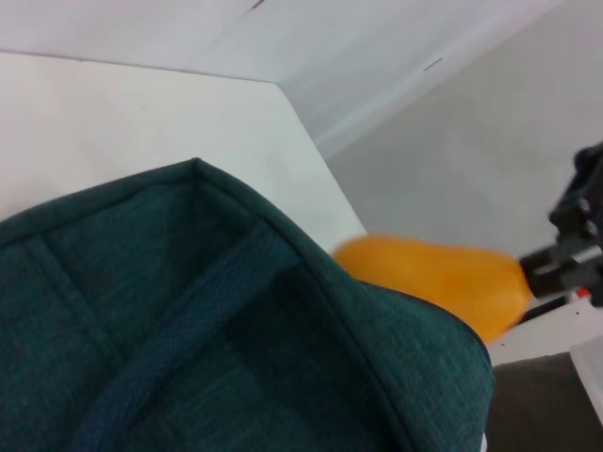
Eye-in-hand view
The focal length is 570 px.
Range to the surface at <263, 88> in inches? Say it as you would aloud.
Thirty-one inches
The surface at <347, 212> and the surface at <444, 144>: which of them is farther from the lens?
The surface at <444, 144>
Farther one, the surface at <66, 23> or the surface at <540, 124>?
The surface at <540, 124>
